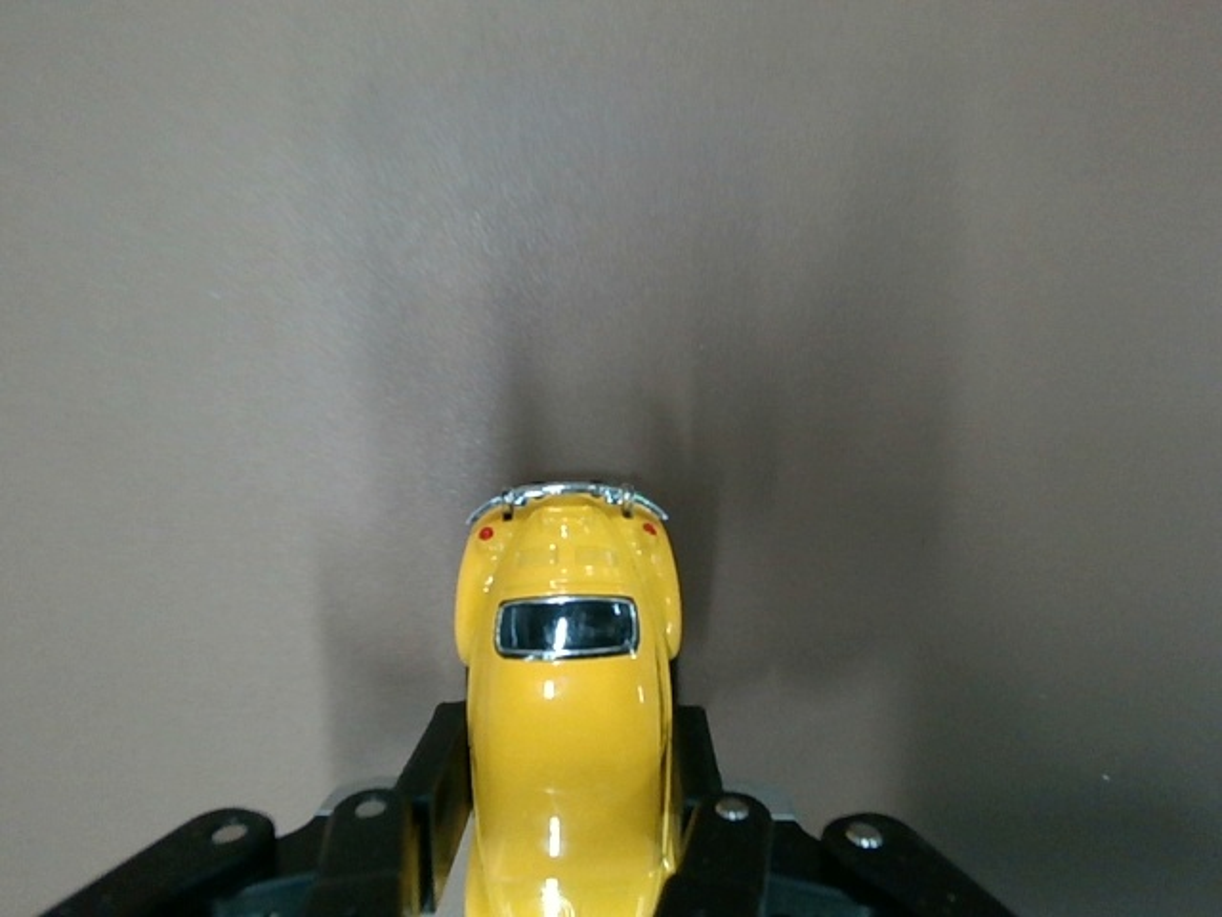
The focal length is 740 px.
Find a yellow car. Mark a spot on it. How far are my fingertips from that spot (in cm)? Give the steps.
Where the fingertips would meet: at (570, 746), depth ≈ 16.4 cm
Yellow car: at (566, 610), depth ≈ 13.9 cm
Forward = object depth - fingertip depth = 13.9 - 16.4 = -2.5 cm
Right of the fingertips ≈ 0.1 cm
Down from the fingertips ≈ -3.5 cm
Straight-line distance = √(forward² + right² + down²) = √((-2.5)² + 0.1² + (-3.5)²) = 4.3 cm
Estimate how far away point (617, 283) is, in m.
0.16
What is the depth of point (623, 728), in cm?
13.6
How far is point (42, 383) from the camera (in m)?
0.16
